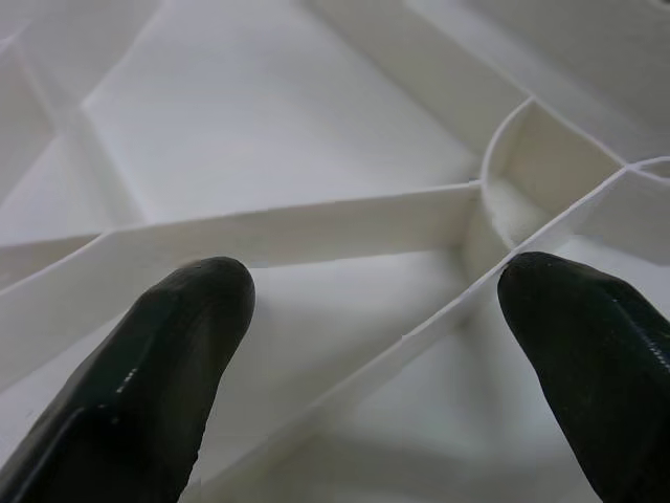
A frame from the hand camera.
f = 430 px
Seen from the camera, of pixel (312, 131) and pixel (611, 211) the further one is pixel (312, 131).
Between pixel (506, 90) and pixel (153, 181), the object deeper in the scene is pixel (153, 181).
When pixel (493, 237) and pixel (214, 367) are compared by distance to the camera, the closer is pixel (214, 367).
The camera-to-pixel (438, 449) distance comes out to 99 millimetres.
